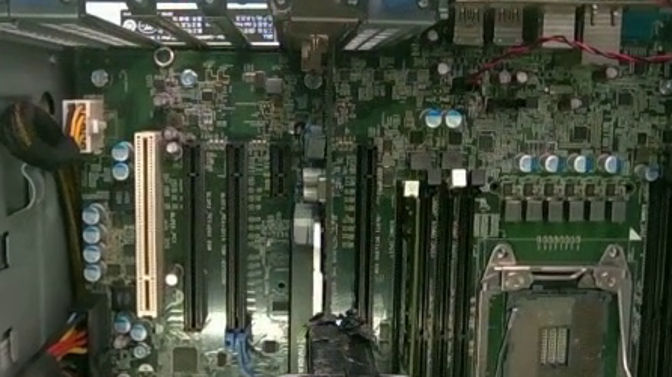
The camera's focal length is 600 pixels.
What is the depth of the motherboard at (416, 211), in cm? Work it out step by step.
Real size: about 27.2 cm
Endpoints: (85, 203), (647, 217)
Apparent size = sqrt((647 - 85)^2 + (217 - 203)^2) = 562 px
Depth = focal length * real size / apparent size = 600 * 27.2 / 562 = 29.0 cm
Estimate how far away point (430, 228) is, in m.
0.285
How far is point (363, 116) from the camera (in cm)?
28.2
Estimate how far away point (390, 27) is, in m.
0.183
